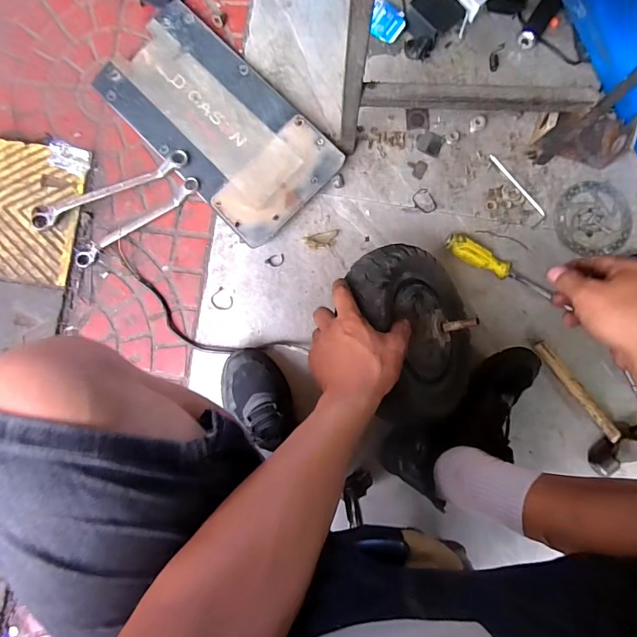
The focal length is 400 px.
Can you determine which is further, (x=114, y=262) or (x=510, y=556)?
(x=114, y=262)

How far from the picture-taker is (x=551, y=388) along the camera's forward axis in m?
0.698

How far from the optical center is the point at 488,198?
71.1 centimetres

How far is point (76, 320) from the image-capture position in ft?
2.380

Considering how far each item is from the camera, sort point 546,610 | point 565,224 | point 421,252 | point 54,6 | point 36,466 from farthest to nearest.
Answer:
point 54,6 > point 565,224 > point 421,252 > point 546,610 > point 36,466

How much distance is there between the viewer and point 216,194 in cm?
69.3

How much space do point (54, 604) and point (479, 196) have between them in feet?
2.466

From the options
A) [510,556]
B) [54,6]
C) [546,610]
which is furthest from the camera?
[54,6]

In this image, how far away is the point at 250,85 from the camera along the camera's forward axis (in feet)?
2.310

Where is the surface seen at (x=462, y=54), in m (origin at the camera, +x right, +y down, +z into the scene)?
(0.260, -0.478, 0.731)

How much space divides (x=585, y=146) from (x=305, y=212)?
51.0 centimetres

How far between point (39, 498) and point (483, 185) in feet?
2.427

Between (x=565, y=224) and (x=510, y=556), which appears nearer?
(x=510, y=556)

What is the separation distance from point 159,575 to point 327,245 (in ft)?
1.776

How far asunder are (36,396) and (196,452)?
0.357 ft

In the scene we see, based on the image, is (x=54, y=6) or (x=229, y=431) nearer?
(x=229, y=431)

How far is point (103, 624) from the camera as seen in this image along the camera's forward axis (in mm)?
260

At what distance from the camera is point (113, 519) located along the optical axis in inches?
9.86

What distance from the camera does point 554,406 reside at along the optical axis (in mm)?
698

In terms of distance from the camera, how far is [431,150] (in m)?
0.717

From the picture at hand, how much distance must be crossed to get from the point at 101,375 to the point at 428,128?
2.236 feet

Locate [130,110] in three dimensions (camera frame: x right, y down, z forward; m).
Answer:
(-0.339, -0.374, 0.727)

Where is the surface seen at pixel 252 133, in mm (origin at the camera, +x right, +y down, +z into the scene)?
(-115, -318, 698)
